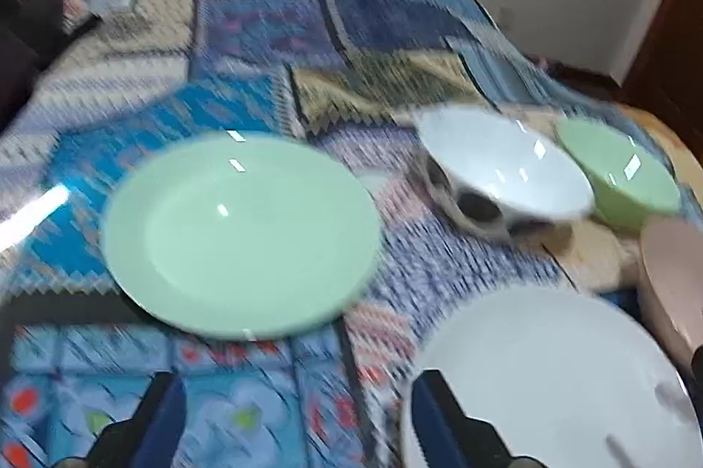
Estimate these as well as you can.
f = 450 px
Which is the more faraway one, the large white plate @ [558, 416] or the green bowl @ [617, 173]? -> The green bowl sits farther back.
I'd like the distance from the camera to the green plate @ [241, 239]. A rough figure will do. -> Estimated at 29cm.
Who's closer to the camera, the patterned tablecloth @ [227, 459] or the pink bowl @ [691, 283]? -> The patterned tablecloth, it seems.
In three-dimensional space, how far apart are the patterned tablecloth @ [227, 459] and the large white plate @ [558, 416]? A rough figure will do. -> Best guess: 17cm.
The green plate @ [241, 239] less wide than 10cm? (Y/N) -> N
